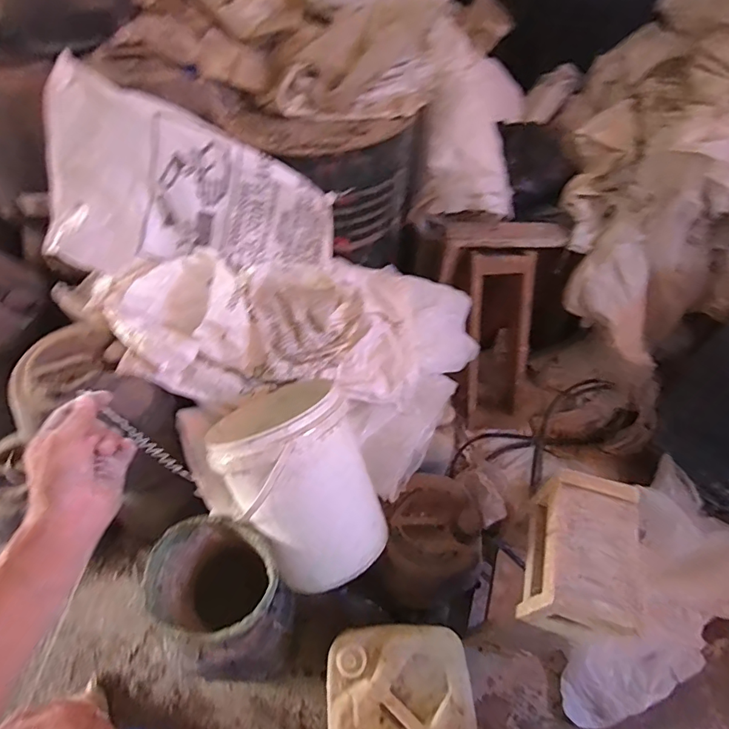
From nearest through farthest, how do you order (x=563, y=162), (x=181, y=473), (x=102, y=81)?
(x=181, y=473) → (x=102, y=81) → (x=563, y=162)

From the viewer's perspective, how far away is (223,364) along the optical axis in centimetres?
105.5

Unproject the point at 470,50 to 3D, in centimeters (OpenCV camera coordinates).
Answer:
(34.0, -101.1, 154.0)

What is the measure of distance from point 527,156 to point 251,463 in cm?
117.6

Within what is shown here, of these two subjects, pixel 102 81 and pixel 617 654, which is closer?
pixel 102 81

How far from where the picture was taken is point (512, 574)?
1131mm

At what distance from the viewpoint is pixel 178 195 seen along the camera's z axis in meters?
1.069

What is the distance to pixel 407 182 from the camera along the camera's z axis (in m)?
1.398

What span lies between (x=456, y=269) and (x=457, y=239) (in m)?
0.088

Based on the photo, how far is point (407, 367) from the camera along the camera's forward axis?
3.883ft

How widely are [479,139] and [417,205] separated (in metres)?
0.251

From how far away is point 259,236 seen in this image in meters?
1.155

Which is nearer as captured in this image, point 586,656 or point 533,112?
point 586,656

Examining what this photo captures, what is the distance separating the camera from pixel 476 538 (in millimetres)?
1127

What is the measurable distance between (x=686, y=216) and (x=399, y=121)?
2.545 ft

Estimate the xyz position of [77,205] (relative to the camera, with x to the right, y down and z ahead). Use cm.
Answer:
(-66.8, -36.9, 106.3)

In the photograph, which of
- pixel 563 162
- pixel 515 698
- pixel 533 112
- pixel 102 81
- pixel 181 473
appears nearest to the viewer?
pixel 181 473

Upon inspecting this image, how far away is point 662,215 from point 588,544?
91.6 centimetres

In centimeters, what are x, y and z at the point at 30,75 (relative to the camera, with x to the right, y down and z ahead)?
(-73.8, -63.8, 101.6)

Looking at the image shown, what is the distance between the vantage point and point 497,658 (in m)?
1.242

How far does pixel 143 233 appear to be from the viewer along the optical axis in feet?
3.595

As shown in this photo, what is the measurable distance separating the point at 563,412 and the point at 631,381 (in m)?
0.262
